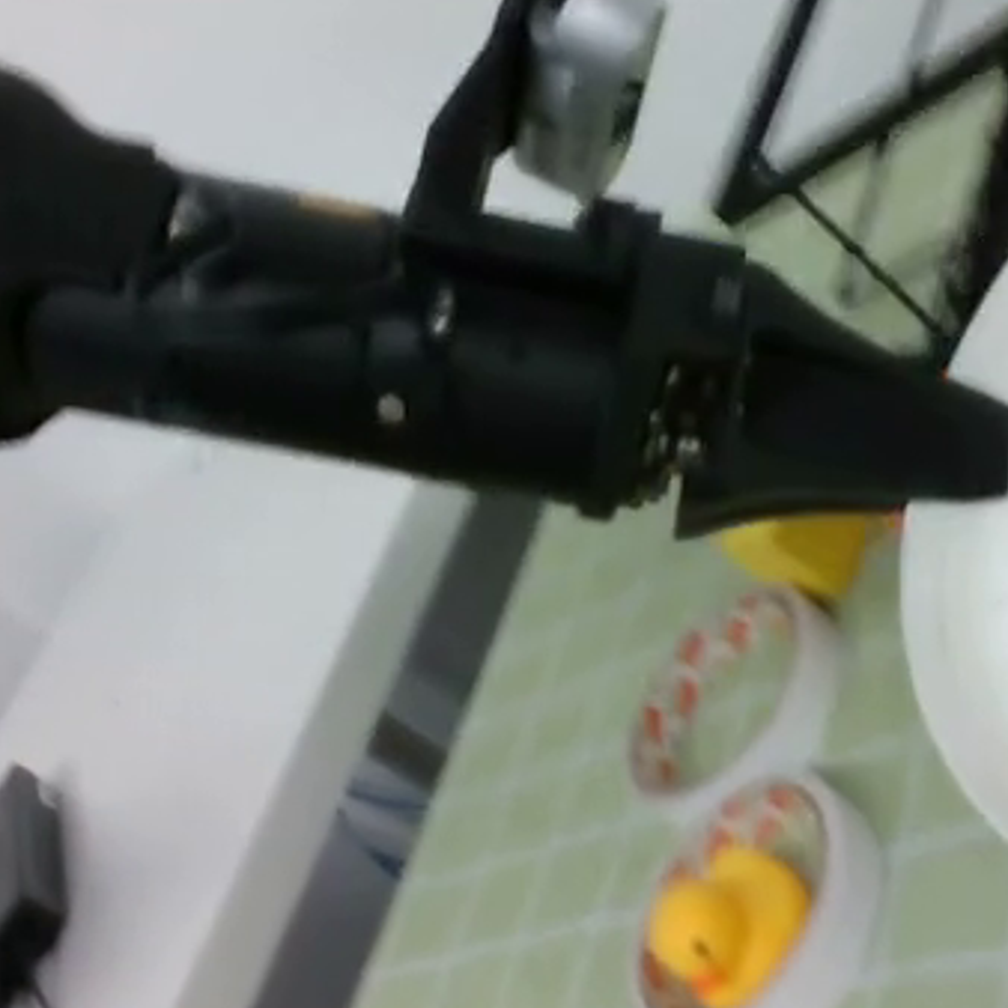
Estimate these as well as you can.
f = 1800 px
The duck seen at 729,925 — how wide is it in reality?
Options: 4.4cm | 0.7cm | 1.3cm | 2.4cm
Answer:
4.4cm
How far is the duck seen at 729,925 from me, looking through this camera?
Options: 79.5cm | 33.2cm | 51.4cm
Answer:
51.4cm
